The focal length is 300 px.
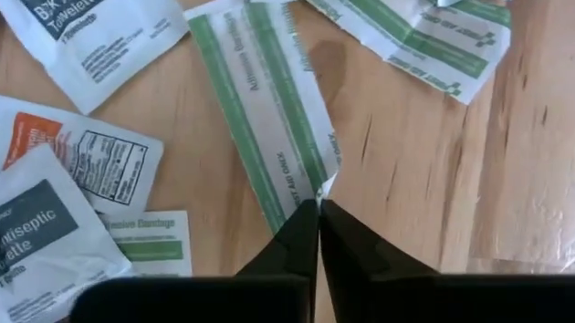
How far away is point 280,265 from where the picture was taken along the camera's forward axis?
0.061m

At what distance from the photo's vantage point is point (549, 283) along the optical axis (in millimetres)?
34

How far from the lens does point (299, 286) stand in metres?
0.035

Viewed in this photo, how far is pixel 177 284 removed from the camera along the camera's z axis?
35 millimetres

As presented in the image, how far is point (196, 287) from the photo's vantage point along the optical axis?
0.035 m

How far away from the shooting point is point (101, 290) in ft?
0.116

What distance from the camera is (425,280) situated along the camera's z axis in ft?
0.121

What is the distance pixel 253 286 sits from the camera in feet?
0.115
